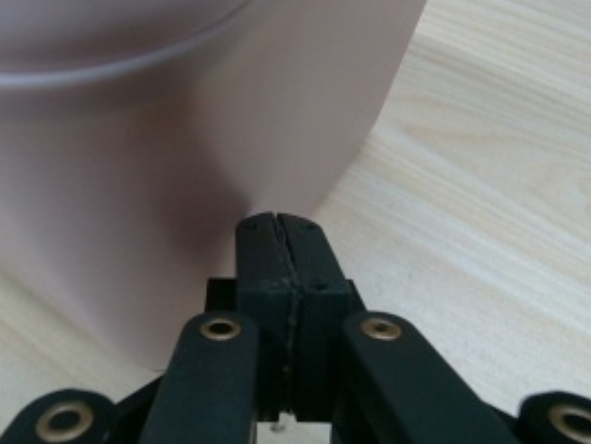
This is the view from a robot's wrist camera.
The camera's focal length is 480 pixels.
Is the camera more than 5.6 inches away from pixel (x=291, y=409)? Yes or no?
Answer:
no
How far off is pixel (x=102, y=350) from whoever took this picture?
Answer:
approx. 14.9 centimetres
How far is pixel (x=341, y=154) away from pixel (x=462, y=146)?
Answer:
approx. 6.6 centimetres
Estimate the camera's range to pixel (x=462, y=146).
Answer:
approx. 22.0 centimetres
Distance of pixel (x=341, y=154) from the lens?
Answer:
approx. 18.4 centimetres
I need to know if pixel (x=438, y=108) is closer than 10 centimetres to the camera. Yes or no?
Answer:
no
